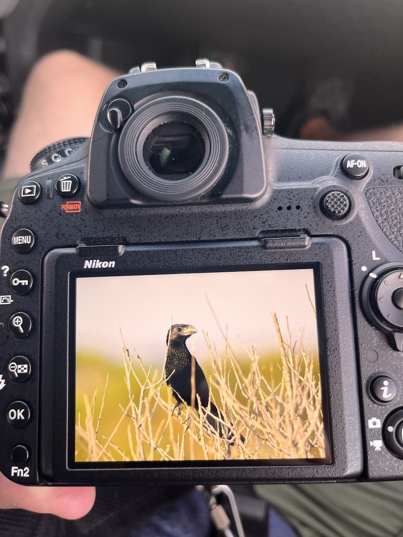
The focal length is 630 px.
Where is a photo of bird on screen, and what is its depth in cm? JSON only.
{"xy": [199, 368], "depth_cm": 16.8}
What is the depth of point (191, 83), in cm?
17.0
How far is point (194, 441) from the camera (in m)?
0.168
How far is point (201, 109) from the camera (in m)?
0.168
